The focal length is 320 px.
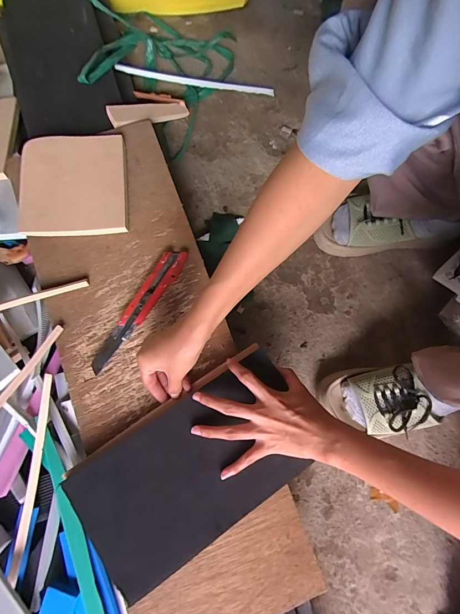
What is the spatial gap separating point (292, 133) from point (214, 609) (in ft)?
2.445

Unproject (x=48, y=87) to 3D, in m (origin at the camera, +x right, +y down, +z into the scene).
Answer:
(-0.302, -0.363, 0.564)

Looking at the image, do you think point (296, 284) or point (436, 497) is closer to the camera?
point (436, 497)

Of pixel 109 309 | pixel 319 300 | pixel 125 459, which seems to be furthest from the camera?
pixel 319 300

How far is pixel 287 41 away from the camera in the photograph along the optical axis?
2.239 ft

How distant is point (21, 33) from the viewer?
56.0 centimetres

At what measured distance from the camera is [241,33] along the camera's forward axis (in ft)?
2.229

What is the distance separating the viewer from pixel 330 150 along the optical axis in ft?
0.821

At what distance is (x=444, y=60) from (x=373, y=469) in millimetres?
317

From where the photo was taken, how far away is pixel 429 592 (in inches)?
16.13

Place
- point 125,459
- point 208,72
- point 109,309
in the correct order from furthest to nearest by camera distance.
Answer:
point 208,72 → point 109,309 → point 125,459

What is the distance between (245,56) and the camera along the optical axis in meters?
0.665

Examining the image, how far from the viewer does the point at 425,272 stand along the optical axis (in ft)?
1.807

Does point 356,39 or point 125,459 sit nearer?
point 356,39

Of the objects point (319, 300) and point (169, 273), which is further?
point (319, 300)

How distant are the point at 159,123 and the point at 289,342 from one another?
438mm

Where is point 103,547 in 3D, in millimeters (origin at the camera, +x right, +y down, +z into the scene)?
(-140, 266, 340)

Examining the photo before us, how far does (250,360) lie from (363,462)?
17.4 cm

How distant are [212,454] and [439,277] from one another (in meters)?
0.404

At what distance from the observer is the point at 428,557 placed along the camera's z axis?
42.2 centimetres

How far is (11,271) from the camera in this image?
0.503 m

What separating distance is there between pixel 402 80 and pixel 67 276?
1.419ft

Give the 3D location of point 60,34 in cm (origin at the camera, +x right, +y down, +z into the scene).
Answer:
(-28.2, -45.2, 56.8)
